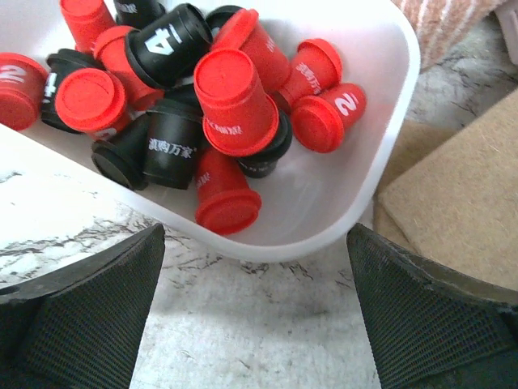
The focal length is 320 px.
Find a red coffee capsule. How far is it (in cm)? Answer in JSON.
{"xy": [229, 207], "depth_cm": 16.1}
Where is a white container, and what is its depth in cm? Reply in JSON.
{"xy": [316, 194], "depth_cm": 19.6}
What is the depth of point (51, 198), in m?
0.195
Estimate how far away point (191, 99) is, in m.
0.184
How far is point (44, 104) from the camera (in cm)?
18.6
